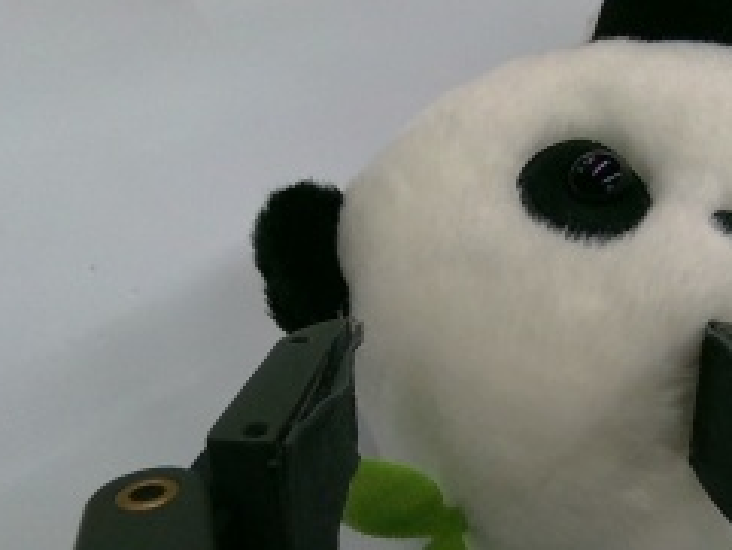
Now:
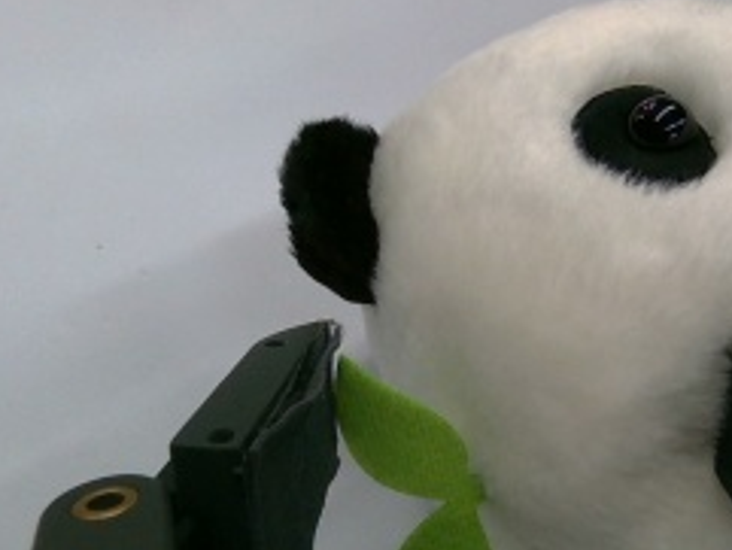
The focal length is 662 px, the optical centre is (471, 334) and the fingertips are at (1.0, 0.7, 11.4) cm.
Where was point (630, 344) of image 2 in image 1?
[576, 387]
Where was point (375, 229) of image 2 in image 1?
[345, 288]
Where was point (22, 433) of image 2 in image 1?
[28, 444]
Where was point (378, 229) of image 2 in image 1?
[347, 288]
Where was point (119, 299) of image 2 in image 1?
[111, 321]
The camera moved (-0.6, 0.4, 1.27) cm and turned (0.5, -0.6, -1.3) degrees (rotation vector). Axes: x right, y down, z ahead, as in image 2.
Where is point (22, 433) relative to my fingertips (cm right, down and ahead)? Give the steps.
Same point in image 1: (28, 444)
Lens distortion: small, but the parallax is too slight for a reliable depth
Estimated depth: about 15.4 cm
Right of the camera: about -10.6 cm
Down from the camera: about 2.3 cm
From the fingertips = (right, down, depth) - fingertips = (-10.6, 2.3, 15.4) - (1.0, 0.7, 11.4) = (-11.6, 1.6, 4.0) cm
Would closing now pinch that exact spot? no
